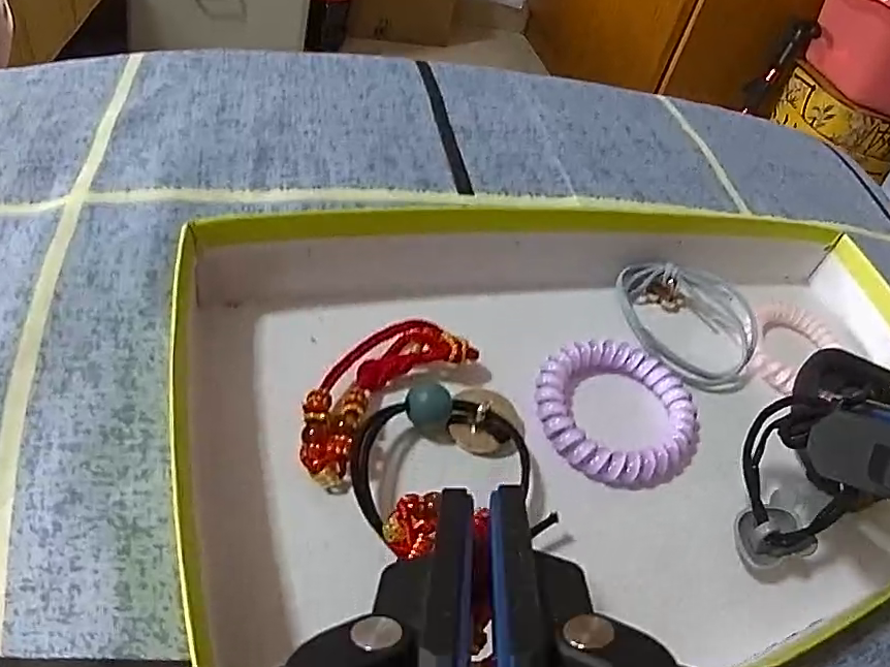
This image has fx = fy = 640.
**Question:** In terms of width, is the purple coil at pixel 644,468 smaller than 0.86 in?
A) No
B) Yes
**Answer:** A) No

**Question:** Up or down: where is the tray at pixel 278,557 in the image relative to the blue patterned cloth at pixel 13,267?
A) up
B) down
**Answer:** B) down

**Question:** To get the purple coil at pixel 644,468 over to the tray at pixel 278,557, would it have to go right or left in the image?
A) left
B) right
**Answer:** A) left

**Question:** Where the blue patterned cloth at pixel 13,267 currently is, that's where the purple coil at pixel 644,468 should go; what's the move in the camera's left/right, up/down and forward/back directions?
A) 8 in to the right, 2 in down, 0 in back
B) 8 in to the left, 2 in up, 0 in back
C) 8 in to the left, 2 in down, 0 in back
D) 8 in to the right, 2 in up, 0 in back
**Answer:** B) 8 in to the left, 2 in up, 0 in back

